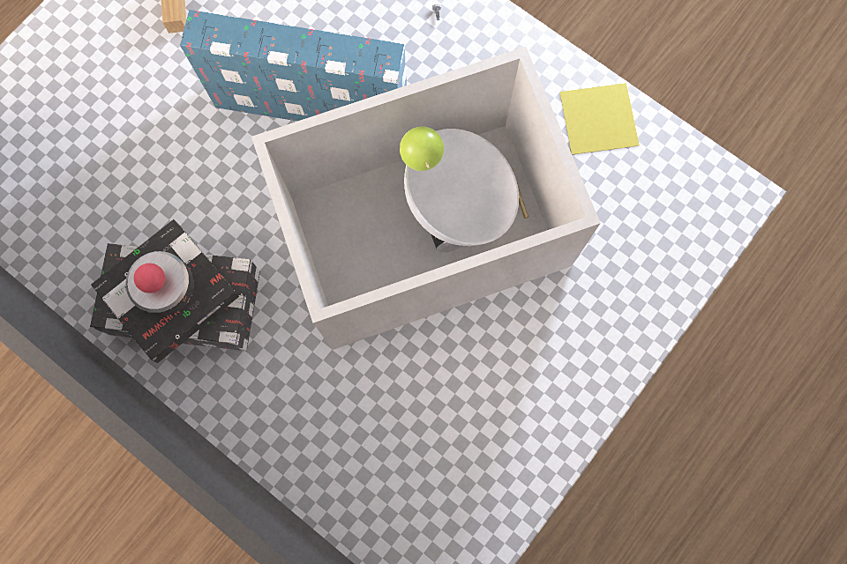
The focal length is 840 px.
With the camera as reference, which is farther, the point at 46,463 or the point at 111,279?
the point at 46,463

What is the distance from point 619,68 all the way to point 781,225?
52.8 cm

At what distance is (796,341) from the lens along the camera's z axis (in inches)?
73.67

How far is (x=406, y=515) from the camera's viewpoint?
1188mm

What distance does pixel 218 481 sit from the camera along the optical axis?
3.234 feet

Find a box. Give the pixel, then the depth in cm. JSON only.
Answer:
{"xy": [180, 322], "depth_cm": 115.2}

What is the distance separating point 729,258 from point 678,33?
974mm

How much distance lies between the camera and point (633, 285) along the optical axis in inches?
49.70

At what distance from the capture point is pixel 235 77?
3.971 ft

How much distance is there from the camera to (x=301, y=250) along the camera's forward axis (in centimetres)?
106.4

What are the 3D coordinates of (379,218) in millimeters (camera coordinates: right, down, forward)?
(-67, -98, 1286)

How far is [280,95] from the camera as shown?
124.2 cm

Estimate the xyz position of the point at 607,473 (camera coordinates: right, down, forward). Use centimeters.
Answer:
(39.6, 41.3, 180.9)

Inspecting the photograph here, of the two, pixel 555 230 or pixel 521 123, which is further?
pixel 521 123

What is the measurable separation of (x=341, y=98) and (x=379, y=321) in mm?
329

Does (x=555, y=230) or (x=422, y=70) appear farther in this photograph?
(x=422, y=70)

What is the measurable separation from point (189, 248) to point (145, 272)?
98mm

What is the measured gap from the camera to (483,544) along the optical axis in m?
1.18
